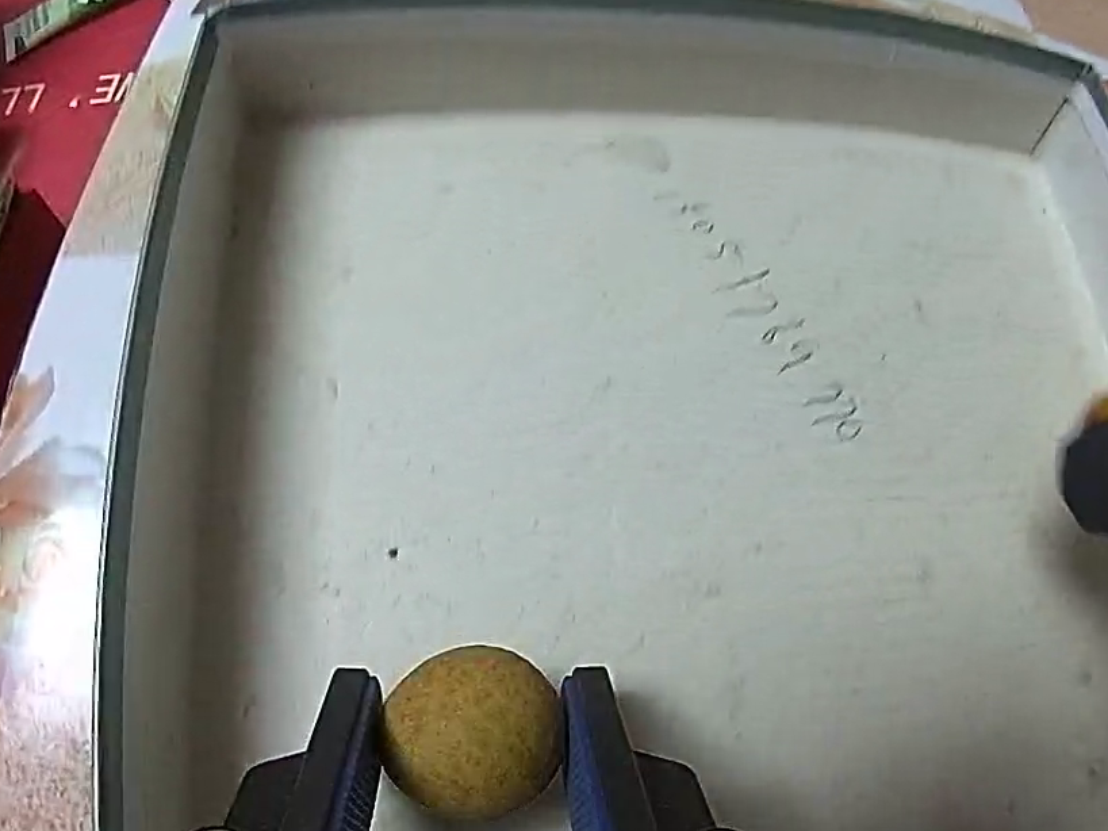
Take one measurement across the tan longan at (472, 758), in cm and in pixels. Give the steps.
Real span ≈ 2.5 cm
Edge pixels: (472, 644), (472, 822)
Span in pixels = 822 - 644 = 178 px
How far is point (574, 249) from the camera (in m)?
0.162
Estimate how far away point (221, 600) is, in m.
0.141
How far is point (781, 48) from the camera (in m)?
0.158
